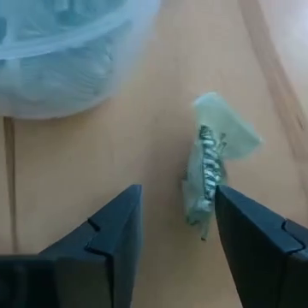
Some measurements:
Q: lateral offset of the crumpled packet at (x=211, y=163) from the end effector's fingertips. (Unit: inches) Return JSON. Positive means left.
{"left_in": -0.4}
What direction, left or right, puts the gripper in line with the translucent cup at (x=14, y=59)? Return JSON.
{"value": "left"}
